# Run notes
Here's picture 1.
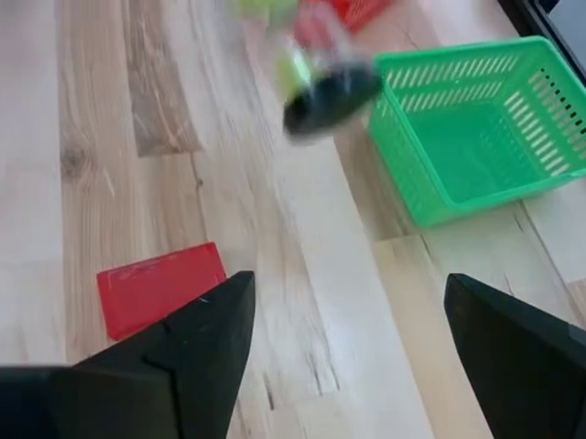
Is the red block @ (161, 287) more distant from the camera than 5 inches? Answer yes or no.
Yes
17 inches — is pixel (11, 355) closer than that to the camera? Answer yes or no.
Yes
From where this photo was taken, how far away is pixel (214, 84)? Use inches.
11.4
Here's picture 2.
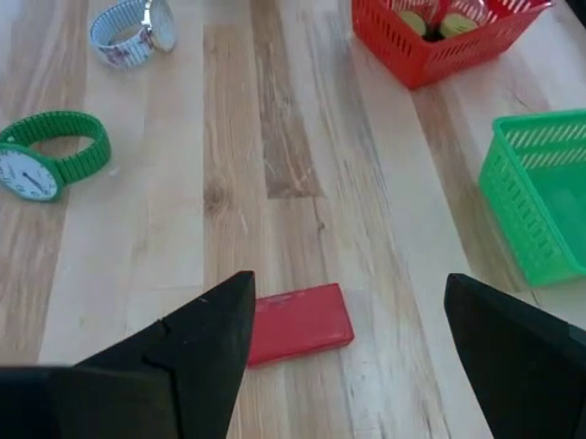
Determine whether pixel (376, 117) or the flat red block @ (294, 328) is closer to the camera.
flat red block @ (294, 328)
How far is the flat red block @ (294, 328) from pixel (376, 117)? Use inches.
7.5
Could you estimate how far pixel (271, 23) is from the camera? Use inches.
14.8
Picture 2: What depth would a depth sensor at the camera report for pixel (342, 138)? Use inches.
12.3
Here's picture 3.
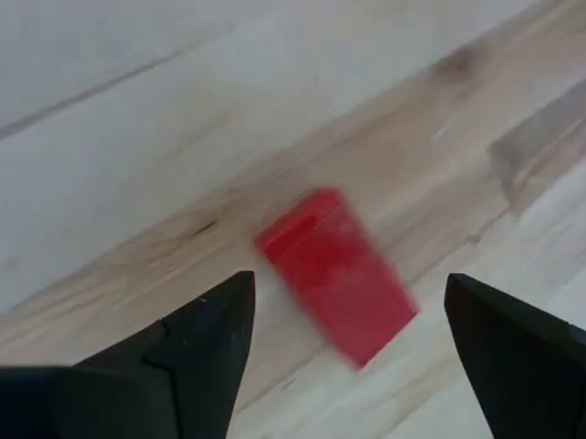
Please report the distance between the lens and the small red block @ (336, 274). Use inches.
5.8
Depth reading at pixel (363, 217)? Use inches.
6.3
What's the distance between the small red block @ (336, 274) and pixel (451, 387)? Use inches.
3.5
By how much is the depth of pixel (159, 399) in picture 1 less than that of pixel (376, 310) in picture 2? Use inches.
7.4
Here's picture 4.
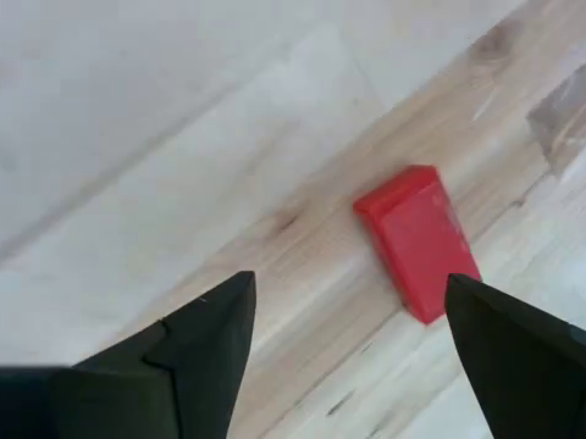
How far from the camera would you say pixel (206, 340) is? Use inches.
2.8
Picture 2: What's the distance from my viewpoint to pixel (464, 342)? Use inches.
3.6
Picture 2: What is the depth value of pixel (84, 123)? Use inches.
11.2
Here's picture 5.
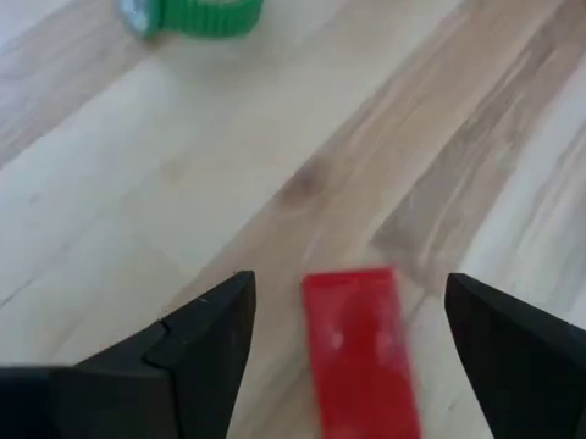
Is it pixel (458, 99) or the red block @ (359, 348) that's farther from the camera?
pixel (458, 99)
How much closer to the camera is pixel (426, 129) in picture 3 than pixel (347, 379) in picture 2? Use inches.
2.4
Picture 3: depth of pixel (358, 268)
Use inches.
5.9
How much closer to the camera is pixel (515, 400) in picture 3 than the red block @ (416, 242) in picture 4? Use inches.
3.4
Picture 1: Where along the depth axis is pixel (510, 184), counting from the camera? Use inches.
11.4
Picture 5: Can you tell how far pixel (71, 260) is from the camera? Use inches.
6.1
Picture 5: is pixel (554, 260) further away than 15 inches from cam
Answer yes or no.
No
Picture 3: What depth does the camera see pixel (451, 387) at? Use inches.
7.2
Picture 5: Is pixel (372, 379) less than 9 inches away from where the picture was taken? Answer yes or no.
Yes
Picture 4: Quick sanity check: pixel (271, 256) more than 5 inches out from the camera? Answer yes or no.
Yes
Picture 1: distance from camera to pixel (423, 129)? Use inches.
11.8
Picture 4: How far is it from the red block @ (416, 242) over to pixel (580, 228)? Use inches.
4.4
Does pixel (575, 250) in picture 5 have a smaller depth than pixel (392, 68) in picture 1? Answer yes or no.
Yes
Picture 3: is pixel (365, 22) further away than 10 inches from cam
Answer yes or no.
No
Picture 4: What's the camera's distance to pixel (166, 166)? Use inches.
5.8
